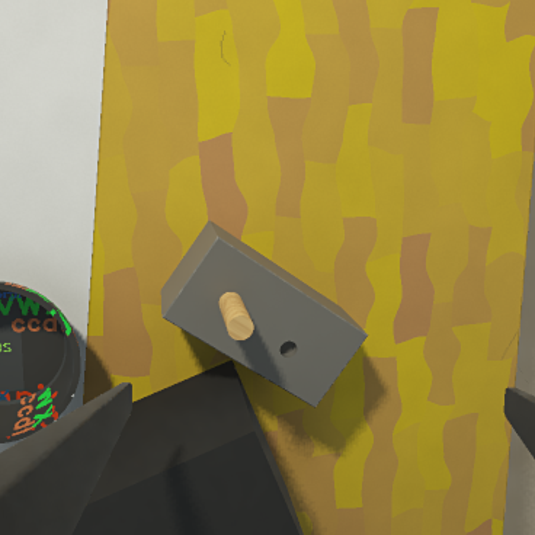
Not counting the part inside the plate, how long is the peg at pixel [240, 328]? approximately 0.03 m
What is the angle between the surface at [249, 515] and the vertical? approximately 90 degrees
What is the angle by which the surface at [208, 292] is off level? approximately 0 degrees
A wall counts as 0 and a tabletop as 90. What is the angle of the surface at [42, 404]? approximately 19 degrees
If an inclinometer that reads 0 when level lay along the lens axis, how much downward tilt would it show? approximately 72 degrees
